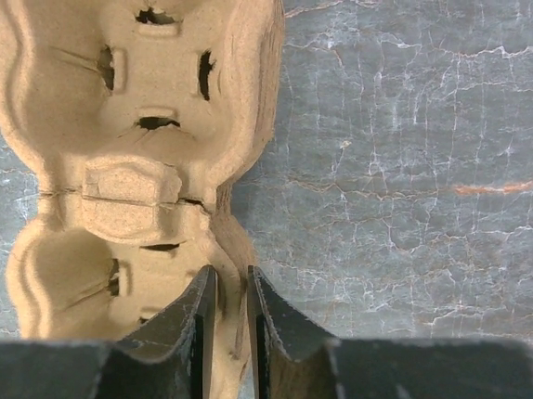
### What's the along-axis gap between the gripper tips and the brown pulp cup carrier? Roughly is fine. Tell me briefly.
About 2 inches along the axis.

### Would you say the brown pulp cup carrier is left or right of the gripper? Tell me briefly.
Left, as far as I can tell.

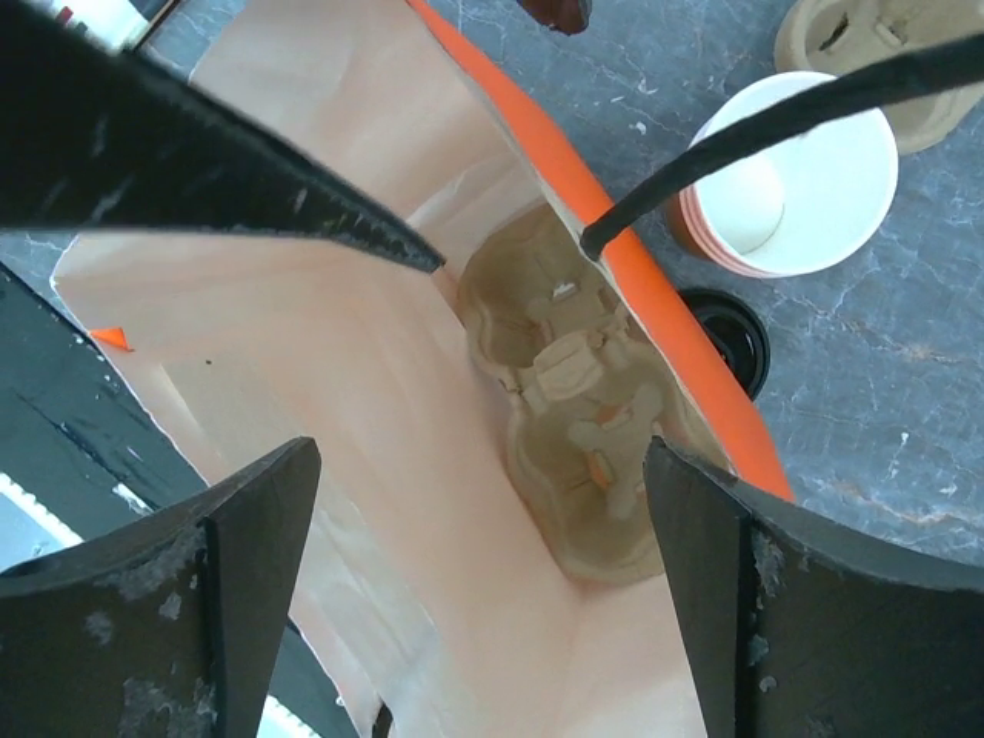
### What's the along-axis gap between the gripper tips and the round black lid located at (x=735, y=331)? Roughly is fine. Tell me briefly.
About 7 inches along the axis.

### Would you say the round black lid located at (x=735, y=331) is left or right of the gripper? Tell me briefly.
Right, as far as I can tell.

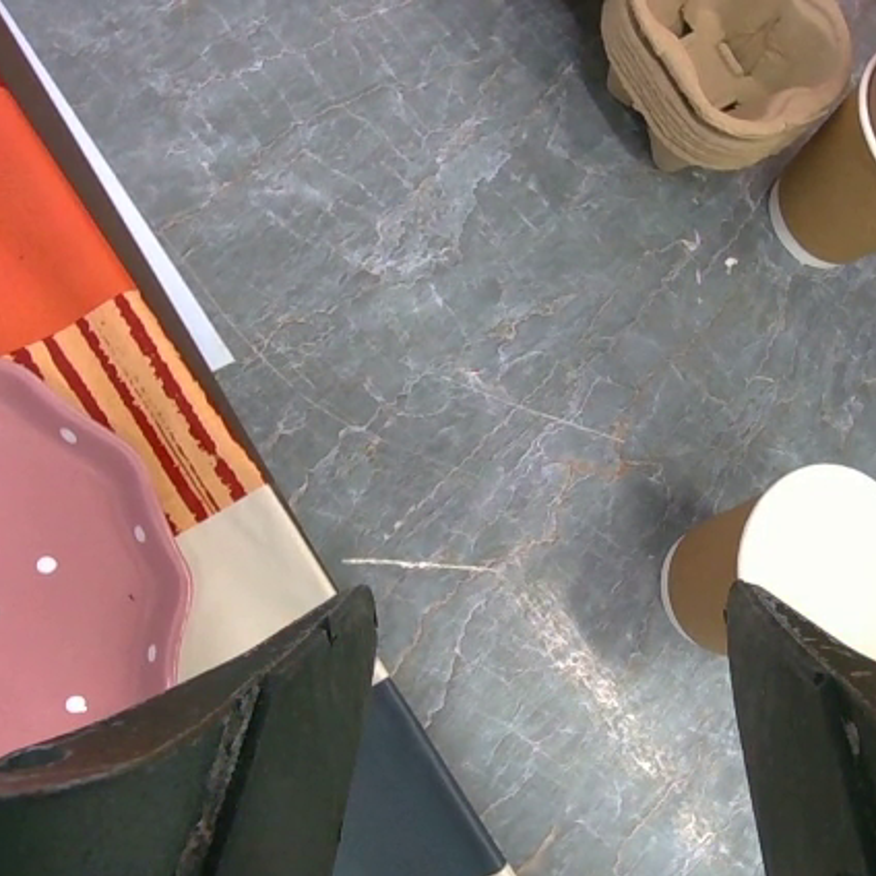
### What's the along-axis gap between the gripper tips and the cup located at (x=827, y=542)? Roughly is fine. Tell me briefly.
About 4 inches along the axis.

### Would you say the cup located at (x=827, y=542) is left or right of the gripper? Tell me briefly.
Right, as far as I can tell.

